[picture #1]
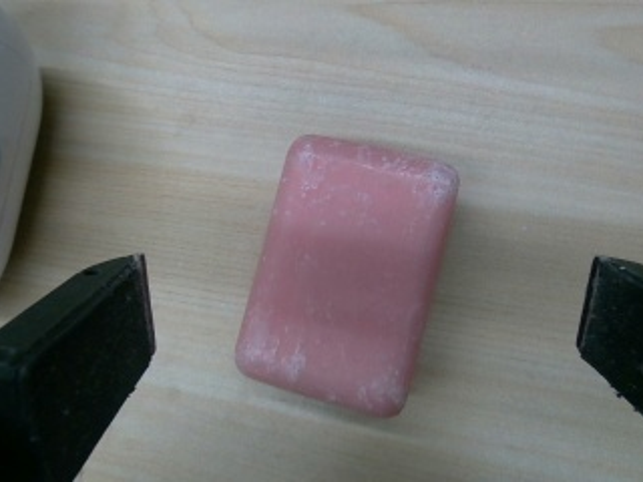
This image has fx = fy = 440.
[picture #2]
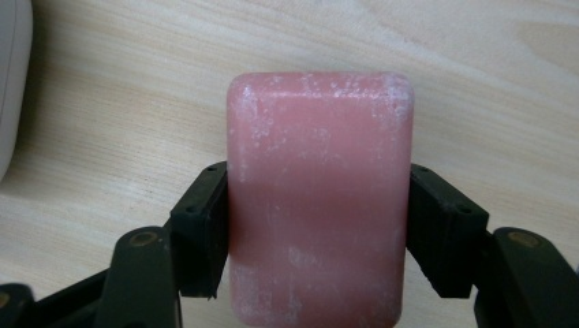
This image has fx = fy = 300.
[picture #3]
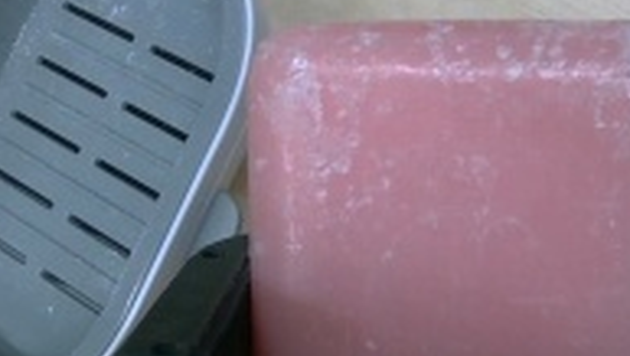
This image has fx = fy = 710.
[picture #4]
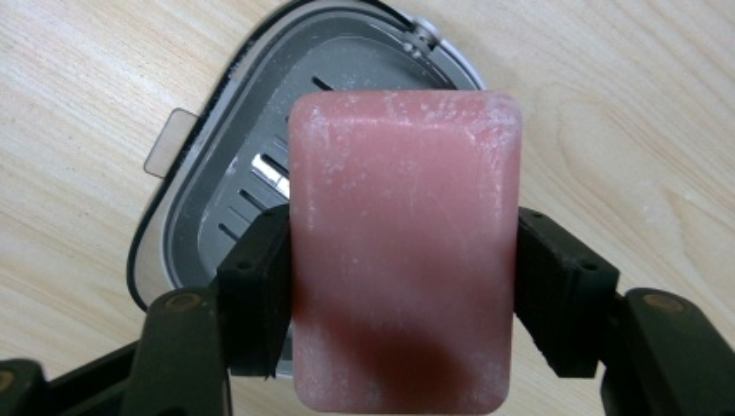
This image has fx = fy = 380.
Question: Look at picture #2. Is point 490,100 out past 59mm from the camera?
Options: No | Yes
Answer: Yes

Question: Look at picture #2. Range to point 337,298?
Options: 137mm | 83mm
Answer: 83mm

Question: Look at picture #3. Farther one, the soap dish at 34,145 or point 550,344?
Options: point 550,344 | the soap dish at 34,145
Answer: the soap dish at 34,145

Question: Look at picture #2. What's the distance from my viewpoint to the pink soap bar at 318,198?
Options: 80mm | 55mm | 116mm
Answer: 80mm

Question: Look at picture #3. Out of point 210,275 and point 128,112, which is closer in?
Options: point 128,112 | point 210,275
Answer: point 210,275

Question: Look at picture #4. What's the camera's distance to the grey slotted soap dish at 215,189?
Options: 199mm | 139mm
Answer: 139mm

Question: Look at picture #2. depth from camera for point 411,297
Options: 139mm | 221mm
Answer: 139mm

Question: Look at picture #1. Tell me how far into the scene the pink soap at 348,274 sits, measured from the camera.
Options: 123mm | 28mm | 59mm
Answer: 123mm

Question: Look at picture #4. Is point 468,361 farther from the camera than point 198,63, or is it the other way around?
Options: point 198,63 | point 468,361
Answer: point 198,63

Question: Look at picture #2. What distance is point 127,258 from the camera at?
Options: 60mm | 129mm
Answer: 60mm

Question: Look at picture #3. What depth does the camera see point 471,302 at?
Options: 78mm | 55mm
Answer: 78mm

